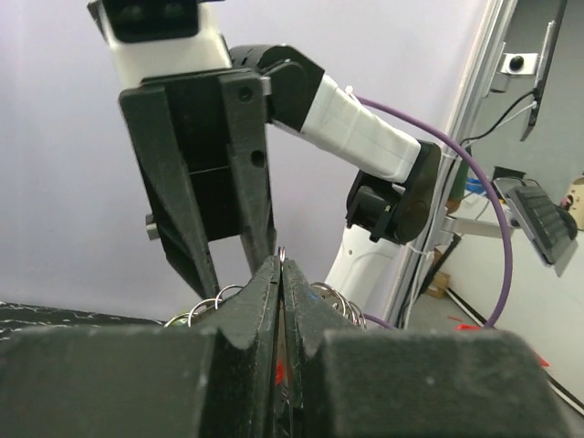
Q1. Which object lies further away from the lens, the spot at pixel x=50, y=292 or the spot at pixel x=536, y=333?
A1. the spot at pixel x=536, y=333

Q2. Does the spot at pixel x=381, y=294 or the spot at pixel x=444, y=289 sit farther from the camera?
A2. the spot at pixel x=444, y=289

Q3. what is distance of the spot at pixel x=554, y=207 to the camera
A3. roughly 815 mm

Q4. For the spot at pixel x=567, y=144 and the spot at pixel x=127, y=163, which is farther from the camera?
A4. the spot at pixel x=567, y=144

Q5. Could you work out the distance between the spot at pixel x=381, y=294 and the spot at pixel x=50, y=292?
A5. roughly 720 mm

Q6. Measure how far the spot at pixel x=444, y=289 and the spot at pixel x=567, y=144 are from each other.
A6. roughly 1434 mm

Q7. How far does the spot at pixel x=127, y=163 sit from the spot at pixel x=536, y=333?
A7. roughly 2640 mm

